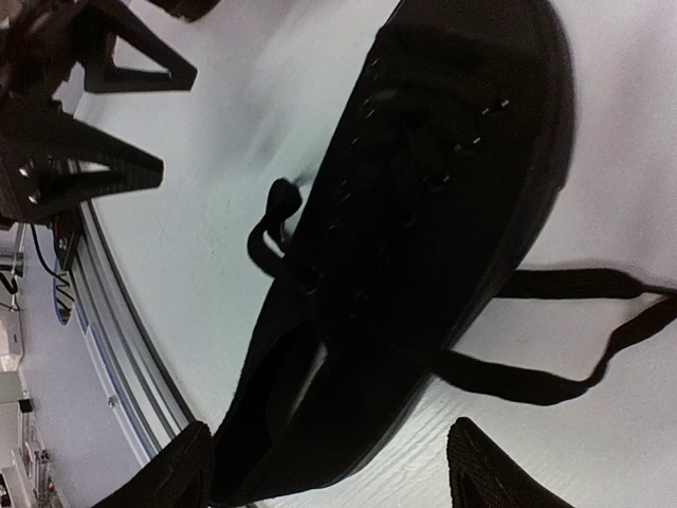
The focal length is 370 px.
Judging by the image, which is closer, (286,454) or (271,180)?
(286,454)

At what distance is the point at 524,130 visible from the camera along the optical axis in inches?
3.86

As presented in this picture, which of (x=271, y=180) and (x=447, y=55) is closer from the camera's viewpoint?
(x=447, y=55)

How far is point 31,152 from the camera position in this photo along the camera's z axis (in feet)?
0.35

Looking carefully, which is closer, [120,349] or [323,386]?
[323,386]

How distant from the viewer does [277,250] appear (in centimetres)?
19.3

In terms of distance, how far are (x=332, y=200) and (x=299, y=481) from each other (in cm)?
10.2

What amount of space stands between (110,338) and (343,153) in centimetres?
28.7

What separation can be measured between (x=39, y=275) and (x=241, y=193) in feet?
1.56

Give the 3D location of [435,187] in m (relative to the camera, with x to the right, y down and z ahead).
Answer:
(0.033, -0.021, 0.110)

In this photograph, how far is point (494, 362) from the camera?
0.14 meters

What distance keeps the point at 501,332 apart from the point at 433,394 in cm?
4.0

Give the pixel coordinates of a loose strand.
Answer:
(550, 381)

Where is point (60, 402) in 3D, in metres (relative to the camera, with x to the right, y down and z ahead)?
(-0.380, 0.208, 0.387)

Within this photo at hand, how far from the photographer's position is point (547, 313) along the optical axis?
0.12 m

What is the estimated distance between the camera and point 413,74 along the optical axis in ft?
0.36

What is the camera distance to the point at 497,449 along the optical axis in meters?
0.07

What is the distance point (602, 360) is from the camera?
110 millimetres
